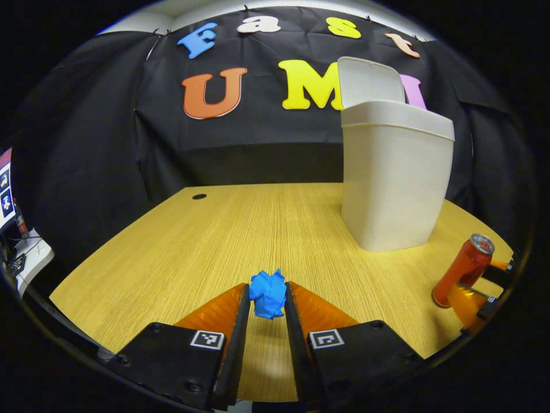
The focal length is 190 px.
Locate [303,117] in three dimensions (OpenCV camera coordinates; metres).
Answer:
(0.117, -0.398, 0.643)

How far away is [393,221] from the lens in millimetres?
260

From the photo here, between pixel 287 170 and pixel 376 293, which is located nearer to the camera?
pixel 376 293

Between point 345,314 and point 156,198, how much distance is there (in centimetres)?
86.4

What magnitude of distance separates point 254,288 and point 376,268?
217 mm

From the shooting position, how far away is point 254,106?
2.049 ft

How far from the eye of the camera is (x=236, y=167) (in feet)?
2.300

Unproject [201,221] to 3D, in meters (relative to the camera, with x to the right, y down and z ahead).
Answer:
(-0.187, 0.042, 0.437)

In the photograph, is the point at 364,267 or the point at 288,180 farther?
the point at 288,180

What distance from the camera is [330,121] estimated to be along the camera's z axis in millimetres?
646

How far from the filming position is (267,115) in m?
0.638

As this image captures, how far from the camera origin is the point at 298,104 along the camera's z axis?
2.049 ft

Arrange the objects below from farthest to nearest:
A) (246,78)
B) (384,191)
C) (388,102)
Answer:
(246,78)
(384,191)
(388,102)

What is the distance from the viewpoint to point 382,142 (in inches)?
8.42

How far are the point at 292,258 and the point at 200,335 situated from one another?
9.54 inches

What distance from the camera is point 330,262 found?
0.903 feet

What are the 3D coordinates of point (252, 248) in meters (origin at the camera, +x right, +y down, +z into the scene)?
(-0.041, 0.087, 0.323)

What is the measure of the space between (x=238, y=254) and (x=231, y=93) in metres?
0.696

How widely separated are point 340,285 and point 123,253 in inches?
16.59

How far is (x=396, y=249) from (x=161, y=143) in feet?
2.956

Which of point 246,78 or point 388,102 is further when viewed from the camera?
point 246,78

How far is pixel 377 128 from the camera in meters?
0.210

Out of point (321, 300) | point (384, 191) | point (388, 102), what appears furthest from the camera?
point (384, 191)
